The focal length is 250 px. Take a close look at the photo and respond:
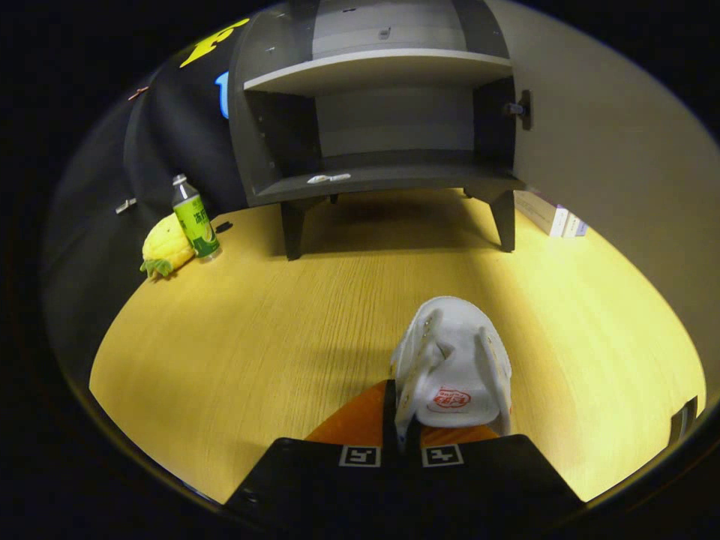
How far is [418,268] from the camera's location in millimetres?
345

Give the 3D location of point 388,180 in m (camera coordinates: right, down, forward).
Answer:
(0.031, -0.126, 0.280)

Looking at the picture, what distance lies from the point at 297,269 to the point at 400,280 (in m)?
0.171

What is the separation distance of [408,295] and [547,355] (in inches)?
7.37

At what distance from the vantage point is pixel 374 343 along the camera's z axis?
24.9 cm

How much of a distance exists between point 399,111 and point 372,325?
1.546 feet

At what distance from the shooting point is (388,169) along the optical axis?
0.318 meters

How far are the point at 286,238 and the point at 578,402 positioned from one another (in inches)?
18.45

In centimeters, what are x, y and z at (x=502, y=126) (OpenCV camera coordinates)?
(20.3, -26.0, 26.8)

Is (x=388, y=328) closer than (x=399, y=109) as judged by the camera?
Yes

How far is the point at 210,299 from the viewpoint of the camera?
36.7 cm

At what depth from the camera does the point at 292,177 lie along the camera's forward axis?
375 mm

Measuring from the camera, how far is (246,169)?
30.2 cm

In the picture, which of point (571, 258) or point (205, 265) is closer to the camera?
point (571, 258)

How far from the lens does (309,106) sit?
0.397 metres

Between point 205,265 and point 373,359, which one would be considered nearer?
point 373,359

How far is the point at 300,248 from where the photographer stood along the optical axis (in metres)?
0.421
